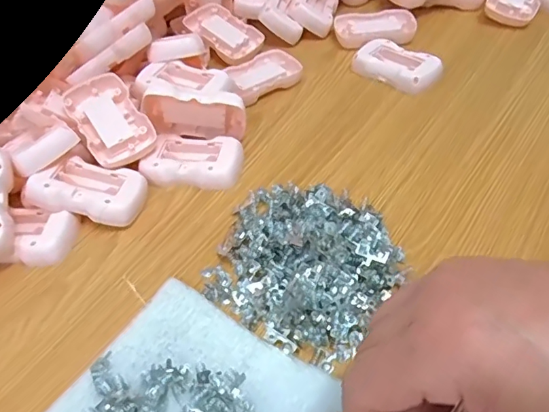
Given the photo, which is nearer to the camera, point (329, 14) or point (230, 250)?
point (230, 250)

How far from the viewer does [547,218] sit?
36.3cm

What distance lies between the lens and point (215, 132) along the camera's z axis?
440mm

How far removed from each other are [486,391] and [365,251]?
0.551ft

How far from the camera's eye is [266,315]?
314mm

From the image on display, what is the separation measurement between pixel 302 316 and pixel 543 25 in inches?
18.79

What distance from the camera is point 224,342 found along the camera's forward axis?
0.985 feet

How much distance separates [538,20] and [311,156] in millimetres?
342

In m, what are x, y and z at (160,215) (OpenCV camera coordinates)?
(-0.093, 0.008, 0.396)

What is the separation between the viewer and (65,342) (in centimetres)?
32.5

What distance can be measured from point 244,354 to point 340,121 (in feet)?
0.84

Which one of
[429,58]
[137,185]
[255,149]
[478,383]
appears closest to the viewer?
[478,383]

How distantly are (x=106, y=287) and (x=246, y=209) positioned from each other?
0.12 metres

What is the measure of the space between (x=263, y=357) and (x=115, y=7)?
1.146 feet

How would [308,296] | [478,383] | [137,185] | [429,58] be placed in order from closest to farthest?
[478,383]
[308,296]
[137,185]
[429,58]

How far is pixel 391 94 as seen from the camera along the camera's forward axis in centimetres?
48.3

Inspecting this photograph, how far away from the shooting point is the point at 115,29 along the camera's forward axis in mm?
447

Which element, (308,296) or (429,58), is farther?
(429,58)

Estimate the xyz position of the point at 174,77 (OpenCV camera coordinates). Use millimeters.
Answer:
(-94, -121, 458)

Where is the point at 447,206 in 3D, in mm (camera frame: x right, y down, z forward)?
(135, 0, 379)

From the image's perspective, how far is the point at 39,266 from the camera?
364mm

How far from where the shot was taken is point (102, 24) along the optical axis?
1.450ft

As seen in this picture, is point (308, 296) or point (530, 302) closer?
point (530, 302)
